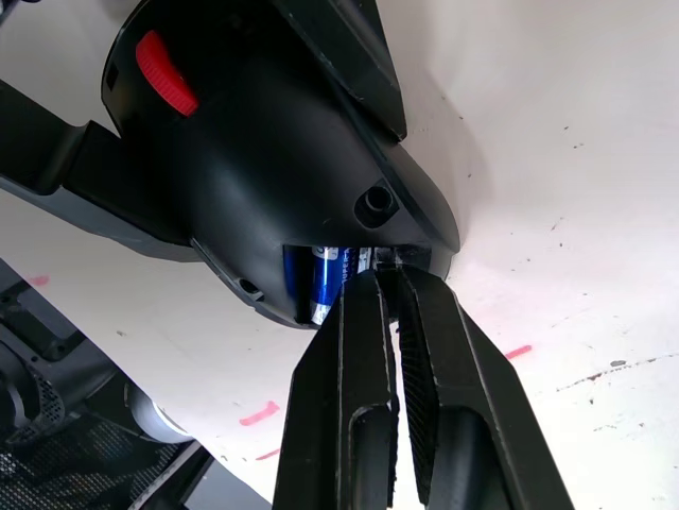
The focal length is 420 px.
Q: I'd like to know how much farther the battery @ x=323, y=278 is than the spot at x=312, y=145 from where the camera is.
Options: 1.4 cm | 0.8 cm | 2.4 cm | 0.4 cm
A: 2.4 cm
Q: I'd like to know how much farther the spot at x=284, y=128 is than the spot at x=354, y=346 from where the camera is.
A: 2.4 cm
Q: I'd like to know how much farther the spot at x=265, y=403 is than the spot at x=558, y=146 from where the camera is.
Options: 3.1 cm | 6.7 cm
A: 6.7 cm
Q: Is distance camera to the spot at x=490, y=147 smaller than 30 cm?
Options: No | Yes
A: Yes
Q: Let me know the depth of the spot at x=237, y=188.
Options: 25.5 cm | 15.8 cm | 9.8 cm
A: 9.8 cm
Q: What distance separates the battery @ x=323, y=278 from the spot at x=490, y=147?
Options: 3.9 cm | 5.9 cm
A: 5.9 cm
